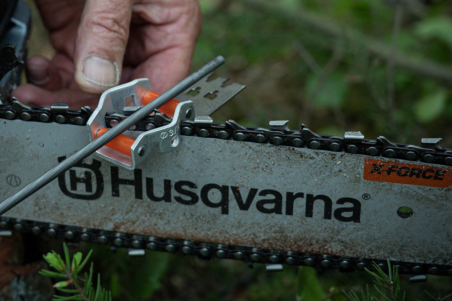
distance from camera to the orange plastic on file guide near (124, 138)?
Close to 430 millimeters.

